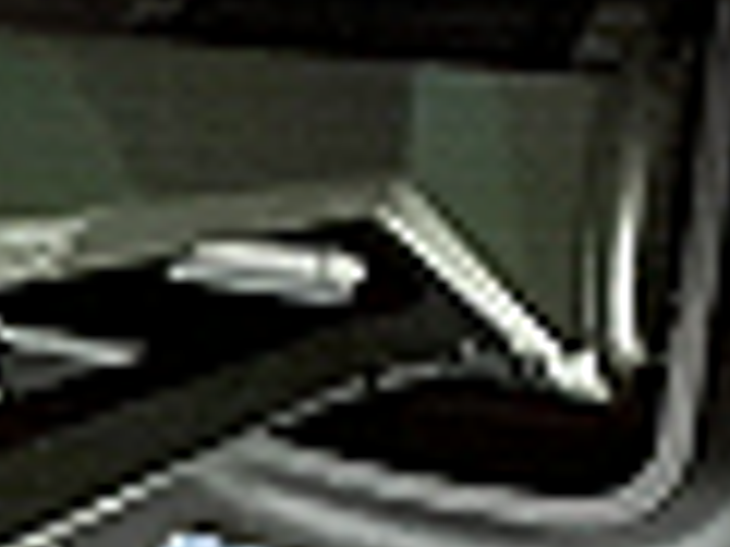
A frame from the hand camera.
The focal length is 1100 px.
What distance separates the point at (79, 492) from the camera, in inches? 7.2 in
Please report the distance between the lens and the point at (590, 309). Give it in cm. 31.8 cm
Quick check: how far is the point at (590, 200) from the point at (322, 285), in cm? 8.2 cm
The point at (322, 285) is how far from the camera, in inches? 11.1 in
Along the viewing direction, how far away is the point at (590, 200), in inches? 12.1 in
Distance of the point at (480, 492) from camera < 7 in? no
